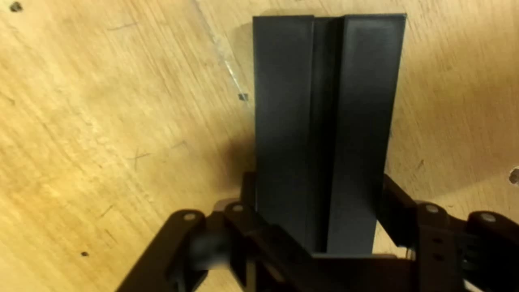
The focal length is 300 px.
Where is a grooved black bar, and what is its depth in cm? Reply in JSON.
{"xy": [374, 31], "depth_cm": 12.2}
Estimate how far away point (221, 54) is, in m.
0.144
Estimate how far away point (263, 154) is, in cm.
14.5
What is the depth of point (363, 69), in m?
0.128
